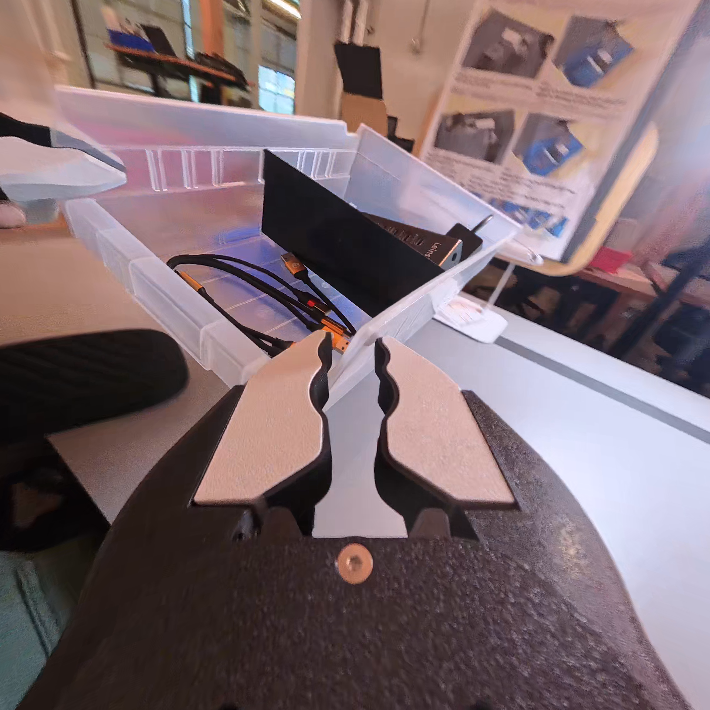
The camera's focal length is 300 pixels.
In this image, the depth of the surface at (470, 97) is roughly 0.490 metres.
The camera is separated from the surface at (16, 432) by 0.242 metres.
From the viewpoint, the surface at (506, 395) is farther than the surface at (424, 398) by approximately 0.351 metres.
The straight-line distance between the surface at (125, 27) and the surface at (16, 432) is 4.365 metres.
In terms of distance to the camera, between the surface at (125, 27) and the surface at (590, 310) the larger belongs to the surface at (125, 27).
